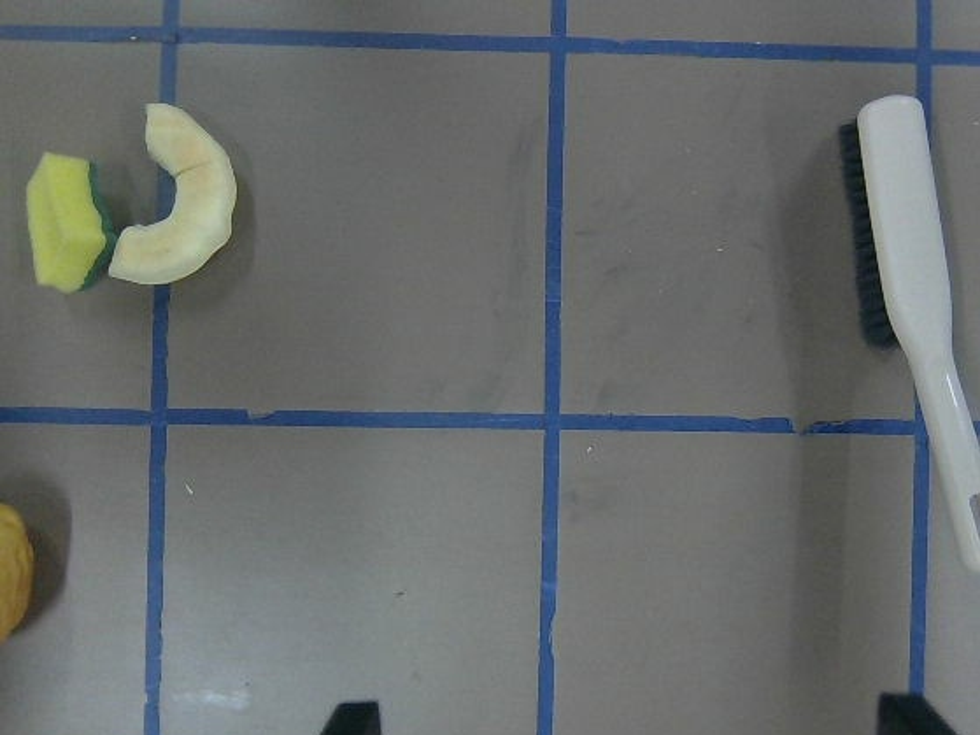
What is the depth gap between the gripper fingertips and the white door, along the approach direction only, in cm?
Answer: Not in the image.
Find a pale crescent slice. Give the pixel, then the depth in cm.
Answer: [207, 197], 48.1 centimetres
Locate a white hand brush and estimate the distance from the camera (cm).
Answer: [921, 300], 46.3 centimetres
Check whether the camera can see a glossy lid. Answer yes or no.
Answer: No.
